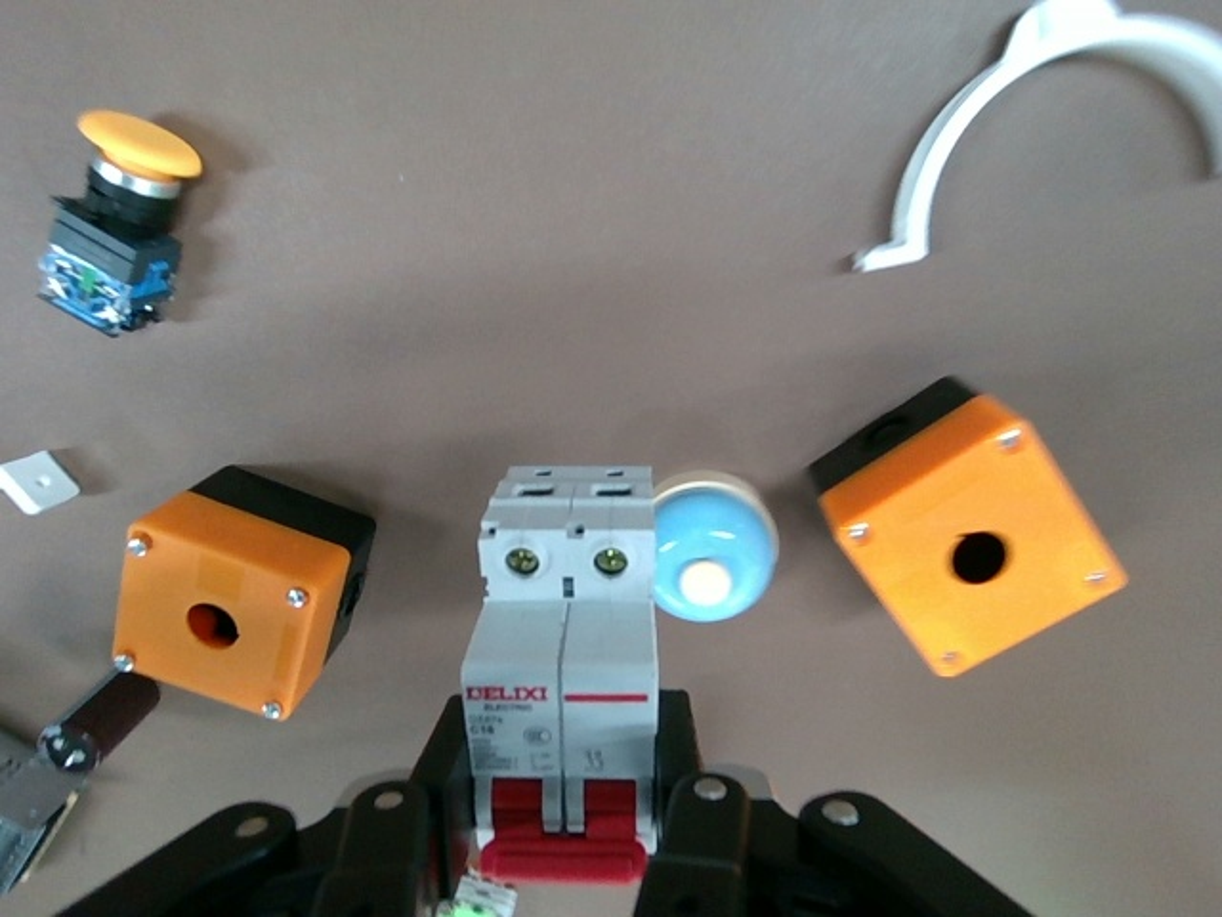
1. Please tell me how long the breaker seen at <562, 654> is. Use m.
0.089
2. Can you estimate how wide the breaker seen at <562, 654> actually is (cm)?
3.6
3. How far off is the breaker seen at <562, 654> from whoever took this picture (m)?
0.139
